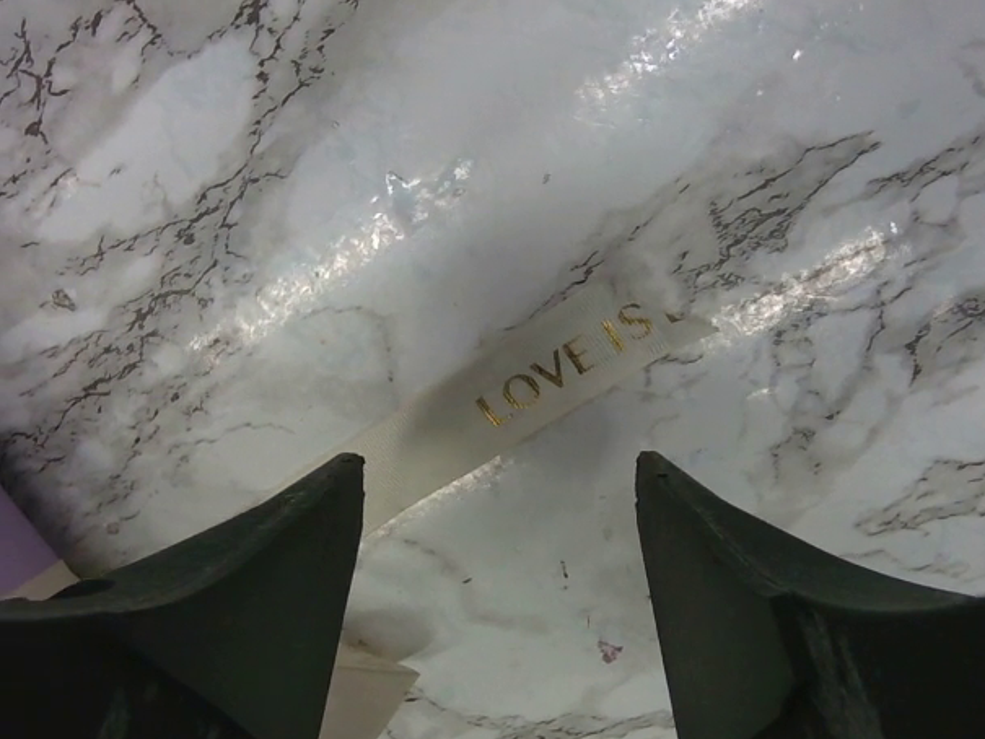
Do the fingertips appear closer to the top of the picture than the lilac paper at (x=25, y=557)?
Yes.
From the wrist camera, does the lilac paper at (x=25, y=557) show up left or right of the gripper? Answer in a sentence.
From the hand's current position, the lilac paper at (x=25, y=557) is to the left.
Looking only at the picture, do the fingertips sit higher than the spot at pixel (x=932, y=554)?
Yes.
